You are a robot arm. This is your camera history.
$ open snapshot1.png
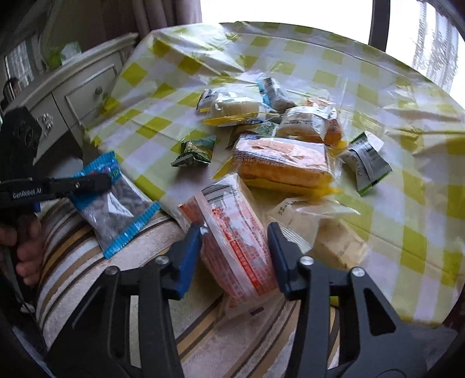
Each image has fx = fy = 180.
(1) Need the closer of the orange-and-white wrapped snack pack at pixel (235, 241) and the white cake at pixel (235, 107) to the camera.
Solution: orange-and-white wrapped snack pack
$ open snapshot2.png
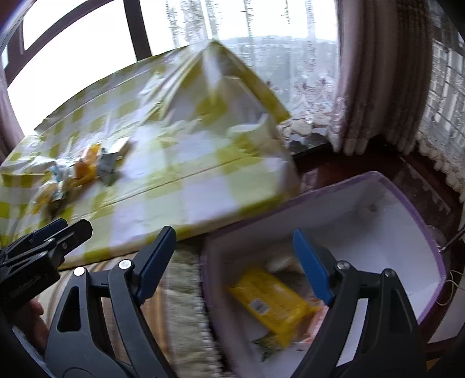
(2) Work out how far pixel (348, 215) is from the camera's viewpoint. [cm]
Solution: 30.3
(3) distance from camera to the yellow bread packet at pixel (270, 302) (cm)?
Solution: 18.3
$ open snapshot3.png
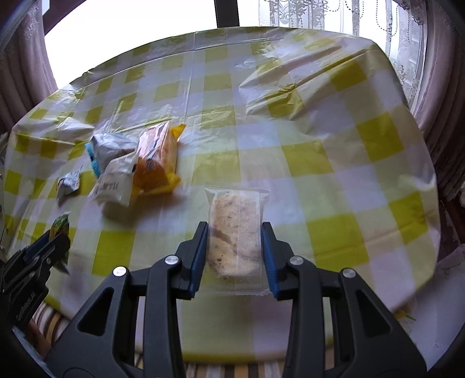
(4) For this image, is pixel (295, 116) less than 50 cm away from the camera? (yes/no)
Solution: yes
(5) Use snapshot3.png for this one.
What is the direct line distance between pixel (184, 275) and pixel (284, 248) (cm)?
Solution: 5.3
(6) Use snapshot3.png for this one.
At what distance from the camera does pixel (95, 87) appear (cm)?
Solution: 35.7
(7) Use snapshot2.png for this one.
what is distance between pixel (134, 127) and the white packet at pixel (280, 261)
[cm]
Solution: 42.0
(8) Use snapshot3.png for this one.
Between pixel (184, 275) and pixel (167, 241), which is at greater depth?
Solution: pixel (167, 241)
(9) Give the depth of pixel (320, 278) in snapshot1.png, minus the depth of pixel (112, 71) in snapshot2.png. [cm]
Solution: -49.5
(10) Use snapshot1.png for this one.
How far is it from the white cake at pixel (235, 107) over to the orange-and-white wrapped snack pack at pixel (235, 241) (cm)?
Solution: 17.2
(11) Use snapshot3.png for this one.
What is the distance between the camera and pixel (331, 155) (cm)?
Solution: 20.0
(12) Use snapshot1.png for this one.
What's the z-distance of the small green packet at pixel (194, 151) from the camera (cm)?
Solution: 19.9
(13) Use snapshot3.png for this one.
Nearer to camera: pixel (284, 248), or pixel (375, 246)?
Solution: pixel (284, 248)
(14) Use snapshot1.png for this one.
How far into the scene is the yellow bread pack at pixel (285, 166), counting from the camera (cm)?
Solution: 16.5
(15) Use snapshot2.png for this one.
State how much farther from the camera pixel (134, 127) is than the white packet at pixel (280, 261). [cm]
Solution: 13.2
